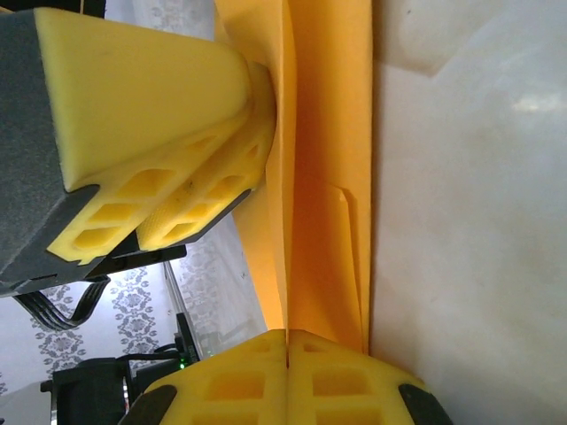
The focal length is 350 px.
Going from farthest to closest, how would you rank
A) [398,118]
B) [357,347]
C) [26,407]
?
1. [26,407]
2. [357,347]
3. [398,118]

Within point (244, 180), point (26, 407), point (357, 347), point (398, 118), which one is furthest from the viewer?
point (26, 407)

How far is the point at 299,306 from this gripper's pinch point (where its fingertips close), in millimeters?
13

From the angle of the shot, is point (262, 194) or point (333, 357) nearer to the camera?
point (333, 357)

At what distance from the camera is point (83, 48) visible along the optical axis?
62 mm

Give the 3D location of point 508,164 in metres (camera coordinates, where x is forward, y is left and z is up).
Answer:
(0.045, -0.029, 0.007)

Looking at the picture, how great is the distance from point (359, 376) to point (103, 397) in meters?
0.375

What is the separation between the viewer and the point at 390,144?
0.064 m

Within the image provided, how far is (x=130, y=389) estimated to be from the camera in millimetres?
370

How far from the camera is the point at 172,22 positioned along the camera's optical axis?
23.6cm

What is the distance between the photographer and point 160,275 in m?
0.685

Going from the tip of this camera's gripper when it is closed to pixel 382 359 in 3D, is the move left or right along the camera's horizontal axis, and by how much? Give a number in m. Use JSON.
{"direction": "right", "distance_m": 0.021}

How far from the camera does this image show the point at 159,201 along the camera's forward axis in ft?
0.269

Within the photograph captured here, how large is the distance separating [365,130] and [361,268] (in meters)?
0.029

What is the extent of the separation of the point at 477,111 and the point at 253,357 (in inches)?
2.44

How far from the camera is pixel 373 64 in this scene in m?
0.065

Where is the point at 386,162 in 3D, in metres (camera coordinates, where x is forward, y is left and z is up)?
(0.066, -0.019, 0.010)

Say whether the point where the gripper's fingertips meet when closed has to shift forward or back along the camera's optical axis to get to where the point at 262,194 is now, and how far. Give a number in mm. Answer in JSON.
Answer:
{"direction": "forward", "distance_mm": 20}

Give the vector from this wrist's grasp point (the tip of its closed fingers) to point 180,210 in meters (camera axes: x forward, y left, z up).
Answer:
(0.004, 0.029, 0.037)

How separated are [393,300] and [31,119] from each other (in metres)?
0.077

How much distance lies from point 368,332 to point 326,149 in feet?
0.141

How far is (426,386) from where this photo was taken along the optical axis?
0.212 ft

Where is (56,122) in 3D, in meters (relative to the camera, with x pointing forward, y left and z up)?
(0.060, 0.040, 0.016)

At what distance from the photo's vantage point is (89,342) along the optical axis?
658 millimetres

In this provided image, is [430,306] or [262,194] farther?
[262,194]
